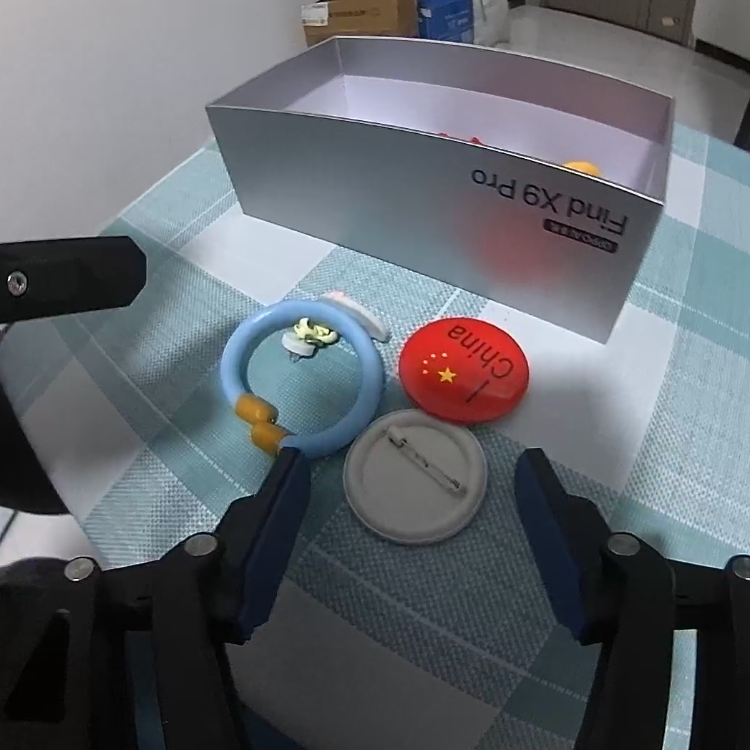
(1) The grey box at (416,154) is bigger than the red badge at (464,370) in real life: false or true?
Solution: true
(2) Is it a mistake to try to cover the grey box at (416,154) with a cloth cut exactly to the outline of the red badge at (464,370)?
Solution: yes
